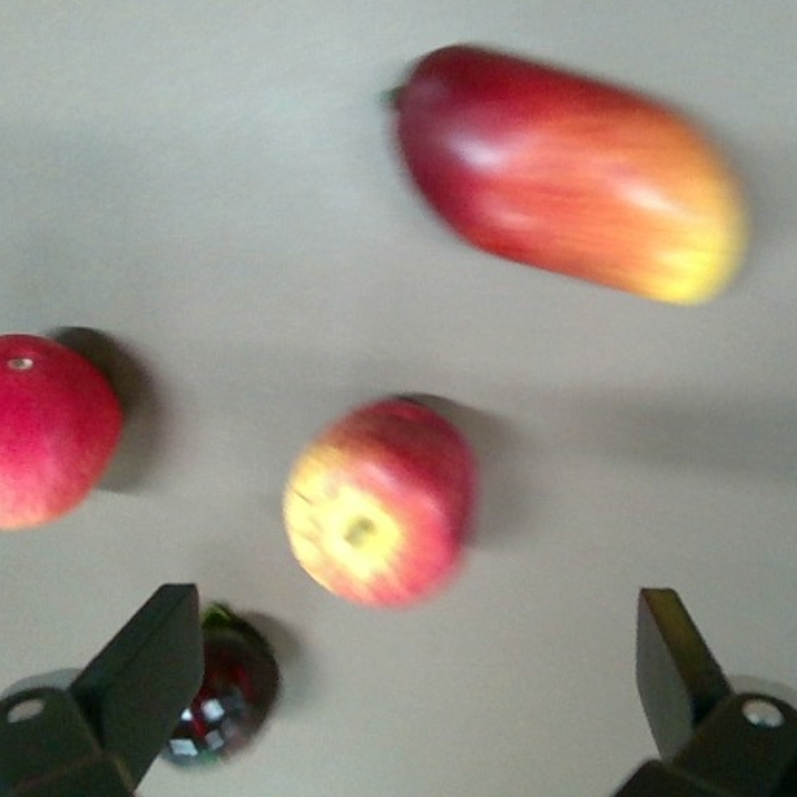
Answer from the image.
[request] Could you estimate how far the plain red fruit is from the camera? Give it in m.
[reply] Around 0.281 metres
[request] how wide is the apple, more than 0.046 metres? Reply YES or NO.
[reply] YES
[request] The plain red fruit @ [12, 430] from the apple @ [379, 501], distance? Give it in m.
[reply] Around 0.148 metres
